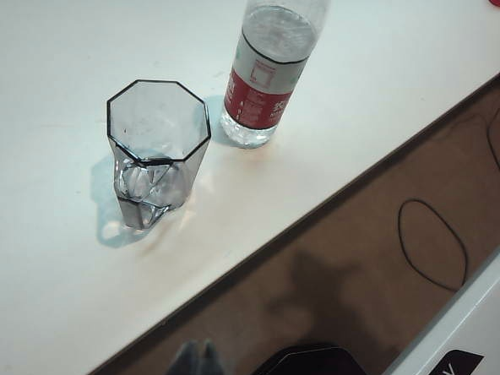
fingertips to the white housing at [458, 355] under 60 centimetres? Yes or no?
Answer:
yes
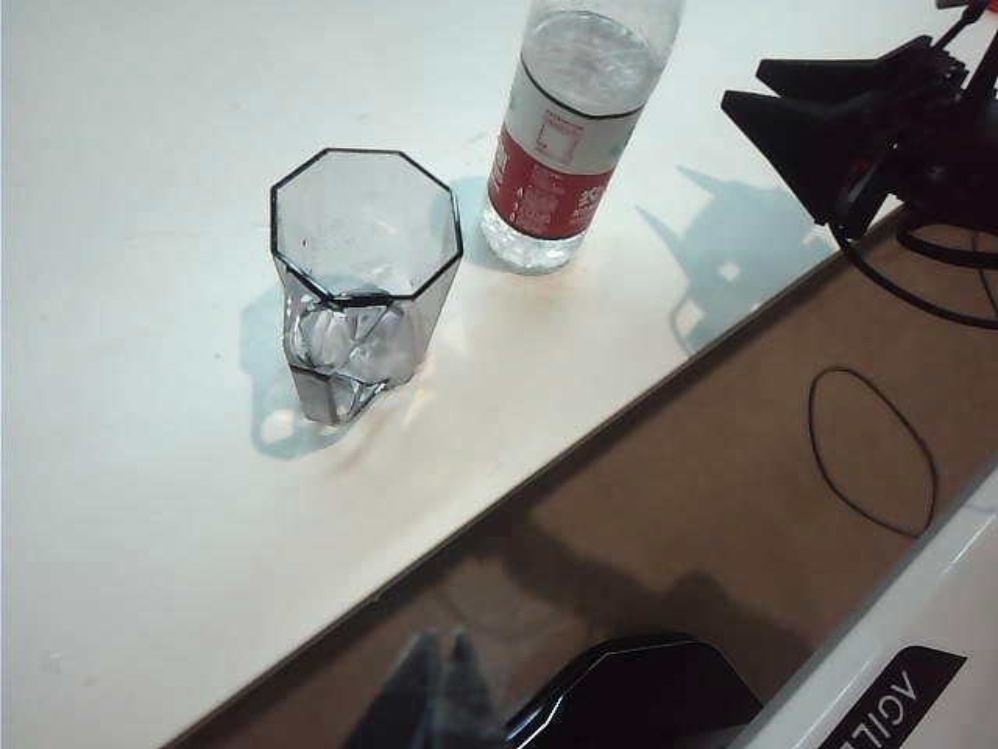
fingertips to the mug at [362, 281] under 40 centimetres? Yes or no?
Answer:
yes
